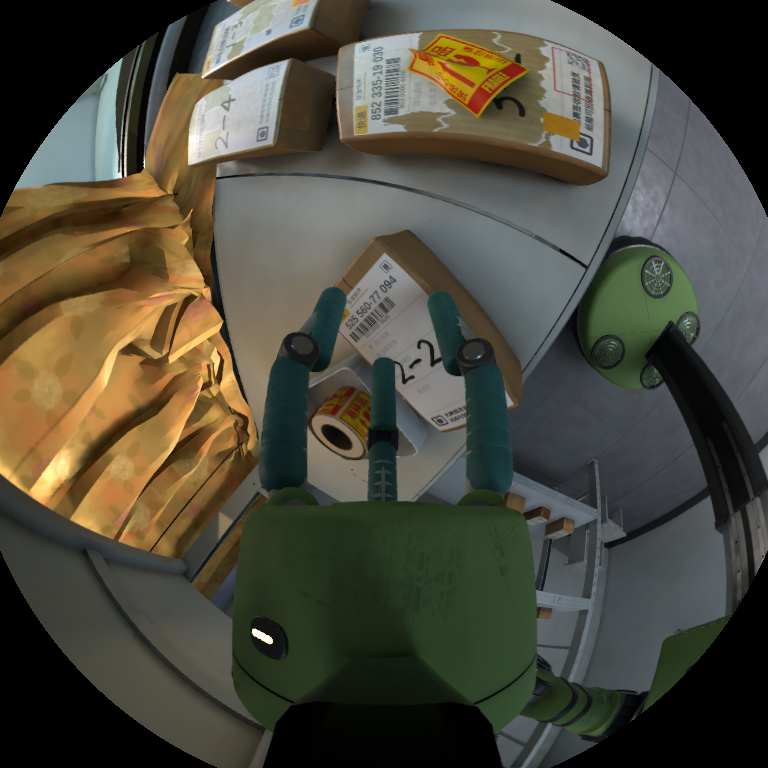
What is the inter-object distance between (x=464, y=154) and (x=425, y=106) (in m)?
0.04

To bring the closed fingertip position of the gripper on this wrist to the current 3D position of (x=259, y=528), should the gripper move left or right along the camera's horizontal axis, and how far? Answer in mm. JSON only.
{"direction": "left", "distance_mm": 25}

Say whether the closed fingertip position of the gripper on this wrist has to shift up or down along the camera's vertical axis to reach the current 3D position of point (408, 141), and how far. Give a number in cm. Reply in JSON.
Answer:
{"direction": "up", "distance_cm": 10.5}

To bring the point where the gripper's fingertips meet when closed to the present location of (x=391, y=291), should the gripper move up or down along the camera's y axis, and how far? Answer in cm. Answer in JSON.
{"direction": "up", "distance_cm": 3.2}

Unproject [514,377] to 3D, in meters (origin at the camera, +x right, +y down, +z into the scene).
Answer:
(0.093, -0.005, 0.163)

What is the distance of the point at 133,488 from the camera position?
27.9 cm

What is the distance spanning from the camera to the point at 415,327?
15.5 centimetres

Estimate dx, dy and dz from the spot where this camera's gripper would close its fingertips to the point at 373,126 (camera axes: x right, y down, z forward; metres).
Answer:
(-0.007, -0.111, -0.044)

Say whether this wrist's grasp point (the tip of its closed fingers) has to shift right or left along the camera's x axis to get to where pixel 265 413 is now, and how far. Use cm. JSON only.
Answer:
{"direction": "left", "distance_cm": 3.6}

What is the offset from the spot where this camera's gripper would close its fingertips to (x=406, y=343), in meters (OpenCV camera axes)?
(0.014, -0.002, 0.038)

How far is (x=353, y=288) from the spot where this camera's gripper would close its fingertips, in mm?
52

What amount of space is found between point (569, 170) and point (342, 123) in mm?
125

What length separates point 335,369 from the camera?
0.26m

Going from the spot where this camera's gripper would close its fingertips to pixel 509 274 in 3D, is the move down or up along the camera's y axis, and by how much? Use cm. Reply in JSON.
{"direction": "up", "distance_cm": 5.5}

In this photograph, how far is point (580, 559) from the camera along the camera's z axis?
1.08m

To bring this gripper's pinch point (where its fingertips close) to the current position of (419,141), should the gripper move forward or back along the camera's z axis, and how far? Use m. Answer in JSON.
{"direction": "back", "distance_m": 0.040}

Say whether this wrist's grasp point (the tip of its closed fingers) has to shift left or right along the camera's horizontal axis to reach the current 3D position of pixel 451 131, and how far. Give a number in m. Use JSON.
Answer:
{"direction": "right", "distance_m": 0.031}

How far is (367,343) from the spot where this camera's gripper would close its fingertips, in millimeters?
55

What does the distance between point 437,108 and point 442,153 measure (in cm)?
4.3

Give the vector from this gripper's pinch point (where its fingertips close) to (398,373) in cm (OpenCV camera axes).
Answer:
(1.0, 1.7, 5.8)
